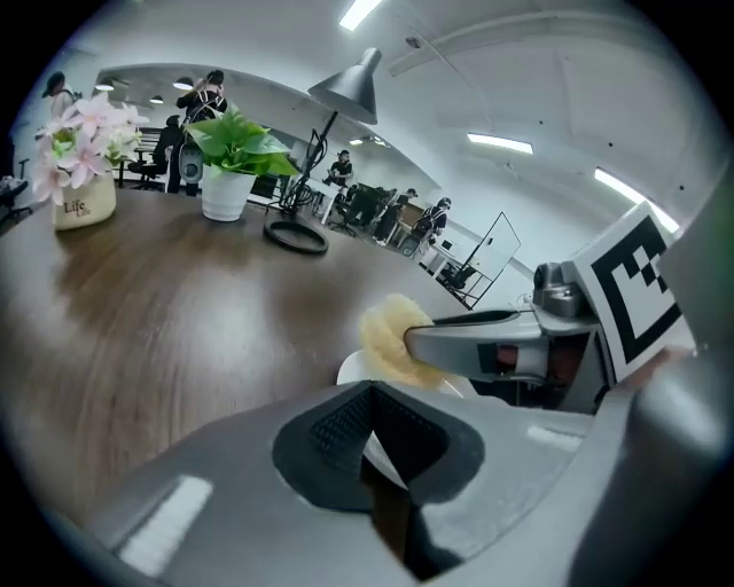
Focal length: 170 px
* **farther one between point (521, 213) and the scrubber at pixel (390, 334):** Point (521, 213)
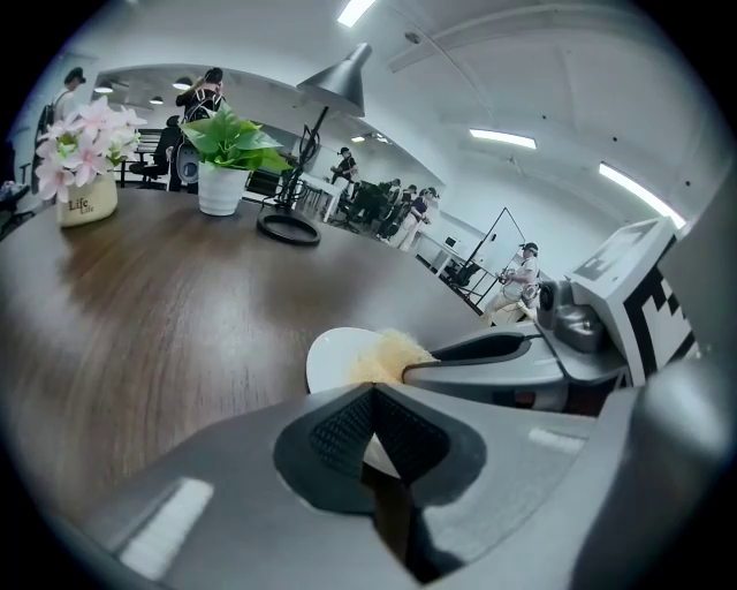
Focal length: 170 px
* **farther one between point (309, 242) and the plate at pixel (337, 355):** Point (309, 242)
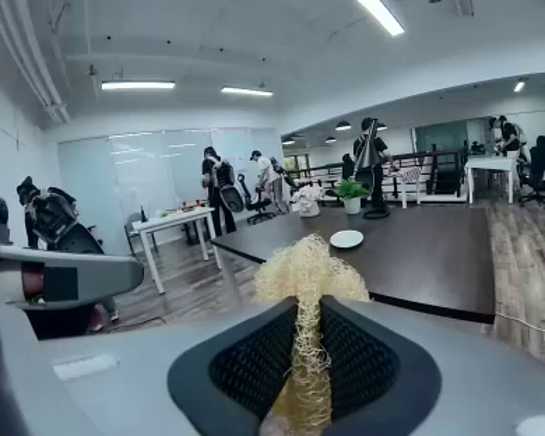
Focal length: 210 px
* **farther one between point (452, 48) and the straw-coloured scrubber at pixel (309, 277):** Point (452, 48)
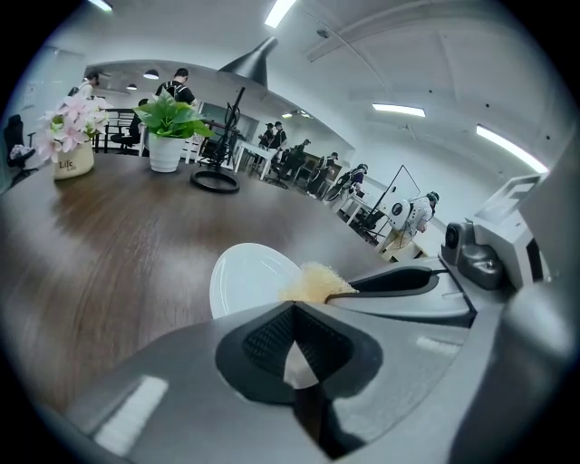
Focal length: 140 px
* **farther one between point (363, 205) and point (217, 230):** Point (363, 205)
